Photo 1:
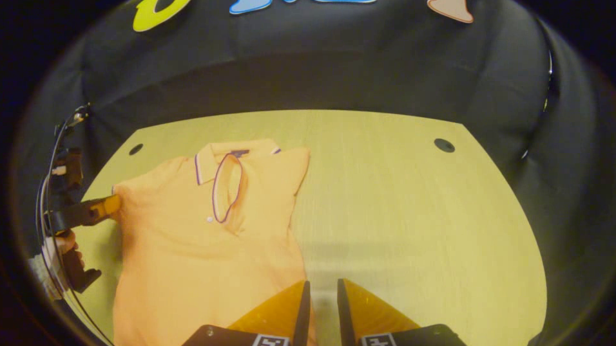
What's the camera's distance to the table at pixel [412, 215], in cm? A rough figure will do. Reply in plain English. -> About 27 cm from the camera.
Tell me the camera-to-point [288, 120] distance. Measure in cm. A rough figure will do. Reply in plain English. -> Depth: 51 cm.
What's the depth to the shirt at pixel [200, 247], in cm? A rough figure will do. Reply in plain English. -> Approximately 24 cm.
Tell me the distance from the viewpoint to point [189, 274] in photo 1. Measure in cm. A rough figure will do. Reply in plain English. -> Somewhere near 21 cm.
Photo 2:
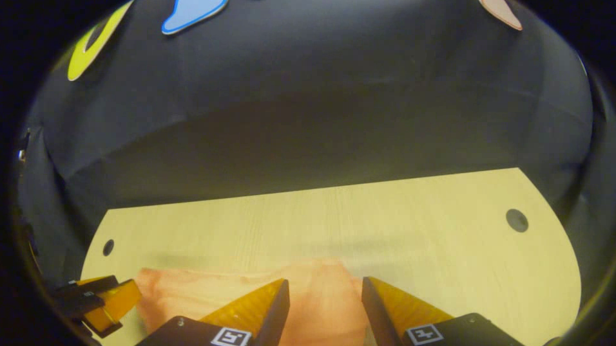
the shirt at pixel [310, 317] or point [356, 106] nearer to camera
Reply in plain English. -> The closer one is the shirt at pixel [310, 317].
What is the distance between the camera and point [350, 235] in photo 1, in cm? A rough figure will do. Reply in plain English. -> It's roughly 25 cm from the lens.
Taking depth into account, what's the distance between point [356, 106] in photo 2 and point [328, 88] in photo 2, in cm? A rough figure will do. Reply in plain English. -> That's roughly 5 cm.
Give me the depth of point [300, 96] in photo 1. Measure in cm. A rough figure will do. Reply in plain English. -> Approximately 50 cm.
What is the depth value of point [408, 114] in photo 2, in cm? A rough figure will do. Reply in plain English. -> 26 cm.
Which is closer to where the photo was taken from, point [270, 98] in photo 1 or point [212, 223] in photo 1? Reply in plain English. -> Point [212, 223] in photo 1 sits closer.
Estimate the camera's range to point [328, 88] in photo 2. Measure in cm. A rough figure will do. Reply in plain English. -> Somewhere near 24 cm.
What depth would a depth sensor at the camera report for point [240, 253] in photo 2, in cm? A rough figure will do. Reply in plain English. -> Estimated at 26 cm.
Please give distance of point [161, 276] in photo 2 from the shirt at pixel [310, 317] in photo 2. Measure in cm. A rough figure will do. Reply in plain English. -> Approximately 25 cm.
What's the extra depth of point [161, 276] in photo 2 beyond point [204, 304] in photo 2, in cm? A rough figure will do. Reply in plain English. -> by 4 cm
